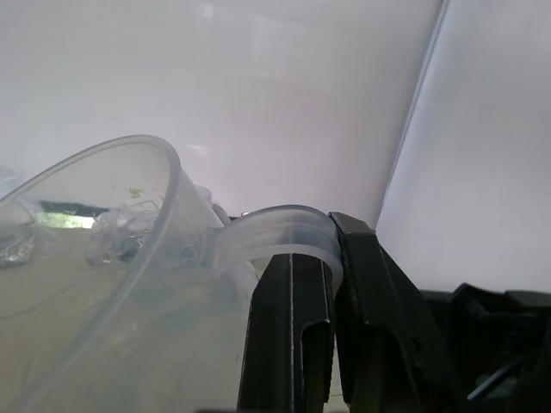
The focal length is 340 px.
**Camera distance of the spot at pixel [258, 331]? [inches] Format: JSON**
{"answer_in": 2.5}

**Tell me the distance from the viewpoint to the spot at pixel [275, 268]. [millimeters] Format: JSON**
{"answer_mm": 73}

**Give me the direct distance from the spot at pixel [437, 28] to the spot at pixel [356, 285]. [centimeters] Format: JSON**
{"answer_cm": 74.8}

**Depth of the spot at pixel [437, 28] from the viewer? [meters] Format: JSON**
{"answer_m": 0.650}

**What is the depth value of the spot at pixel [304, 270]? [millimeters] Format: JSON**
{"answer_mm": 72}

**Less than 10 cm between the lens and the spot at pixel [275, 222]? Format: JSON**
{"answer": true}

